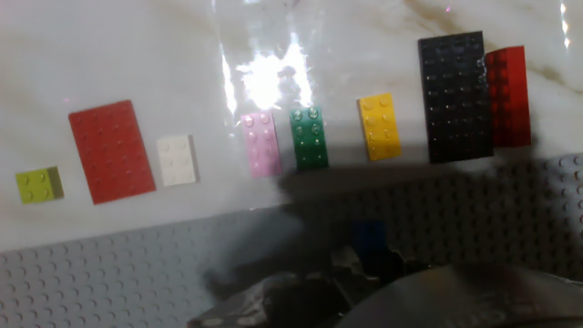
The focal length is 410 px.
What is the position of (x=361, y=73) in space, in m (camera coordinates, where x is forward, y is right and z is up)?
(0.209, 0.032, 0.047)

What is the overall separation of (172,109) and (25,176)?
0.078 metres

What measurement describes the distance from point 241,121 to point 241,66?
0.028 metres

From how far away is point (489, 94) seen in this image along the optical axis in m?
0.209

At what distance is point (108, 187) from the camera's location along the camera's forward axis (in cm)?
21.0

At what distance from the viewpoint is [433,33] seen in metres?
0.208

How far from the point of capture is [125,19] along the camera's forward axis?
20.4 centimetres

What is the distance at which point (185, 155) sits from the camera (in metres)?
0.203

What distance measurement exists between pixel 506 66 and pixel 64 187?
226 millimetres

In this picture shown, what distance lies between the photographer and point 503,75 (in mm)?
199

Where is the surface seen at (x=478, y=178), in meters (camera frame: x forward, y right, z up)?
(0.215, 0.094, -0.006)

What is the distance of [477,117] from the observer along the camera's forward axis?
211 mm

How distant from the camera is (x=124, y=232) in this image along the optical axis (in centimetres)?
21.4

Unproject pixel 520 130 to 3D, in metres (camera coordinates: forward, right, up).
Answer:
(0.199, 0.107, 0.017)

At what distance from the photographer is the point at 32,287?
0.709ft

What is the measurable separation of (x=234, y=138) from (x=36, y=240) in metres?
0.115

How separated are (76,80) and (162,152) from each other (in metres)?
0.057

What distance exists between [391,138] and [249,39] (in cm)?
8.6
